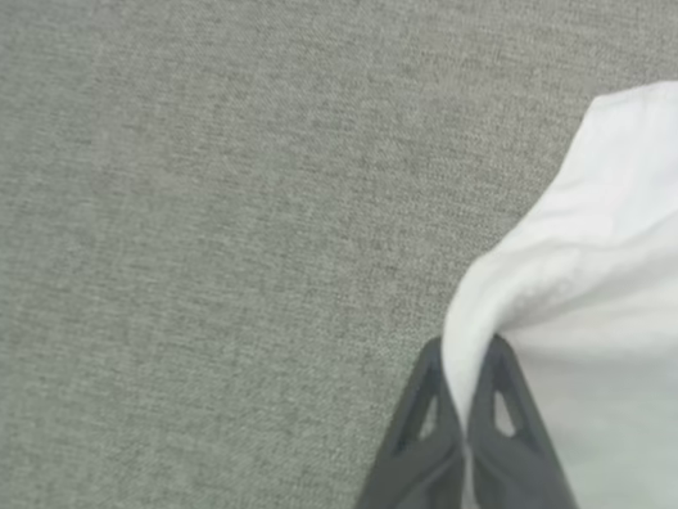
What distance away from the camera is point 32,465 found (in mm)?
159

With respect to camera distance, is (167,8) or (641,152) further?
(167,8)

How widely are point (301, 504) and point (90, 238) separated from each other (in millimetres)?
85

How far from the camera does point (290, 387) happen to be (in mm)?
154

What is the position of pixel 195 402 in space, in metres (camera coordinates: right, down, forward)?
(-0.032, 0.035, 0.157)

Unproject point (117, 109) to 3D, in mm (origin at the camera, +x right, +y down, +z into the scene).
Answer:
(-57, -38, 191)

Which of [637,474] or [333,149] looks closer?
[637,474]

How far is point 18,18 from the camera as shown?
21.1 cm

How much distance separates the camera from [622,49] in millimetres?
174

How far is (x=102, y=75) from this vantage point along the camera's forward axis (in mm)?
197

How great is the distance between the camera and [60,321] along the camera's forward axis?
171 mm

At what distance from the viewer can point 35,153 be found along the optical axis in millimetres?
190

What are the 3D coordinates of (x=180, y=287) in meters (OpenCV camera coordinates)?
(-0.037, 0.009, 0.168)

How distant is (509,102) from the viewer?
17.2 cm

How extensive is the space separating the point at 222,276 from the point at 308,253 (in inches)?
0.84

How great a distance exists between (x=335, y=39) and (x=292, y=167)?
4.3 centimetres

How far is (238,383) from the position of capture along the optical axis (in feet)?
0.515

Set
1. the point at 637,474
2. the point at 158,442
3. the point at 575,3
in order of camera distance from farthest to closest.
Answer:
the point at 575,3 → the point at 158,442 → the point at 637,474

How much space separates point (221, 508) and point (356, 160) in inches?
3.58

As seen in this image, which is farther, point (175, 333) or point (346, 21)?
point (346, 21)

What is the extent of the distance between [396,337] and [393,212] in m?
0.033

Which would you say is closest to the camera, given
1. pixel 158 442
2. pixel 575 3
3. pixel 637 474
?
pixel 637 474

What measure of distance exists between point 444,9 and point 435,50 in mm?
15
